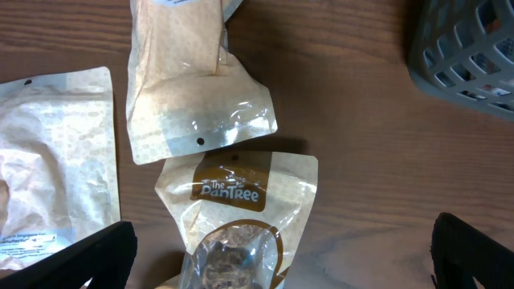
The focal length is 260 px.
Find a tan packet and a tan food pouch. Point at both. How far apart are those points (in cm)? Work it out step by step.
Tan packet: at (201, 107), depth: about 24.8 cm
Tan food pouch: at (236, 195), depth: about 23.6 cm
Difference in the image plane: about 8.9 cm
Depth difference = 24.8 - 23.6 = 1.2 cm
Distance = sqrt(difference in the image plane^2 + depth difference^2) = sqrt(8.9^2 + 1.2^2) = 9.0 cm
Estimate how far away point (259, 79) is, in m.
0.287
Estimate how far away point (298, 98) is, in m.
0.286
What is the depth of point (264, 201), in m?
0.240
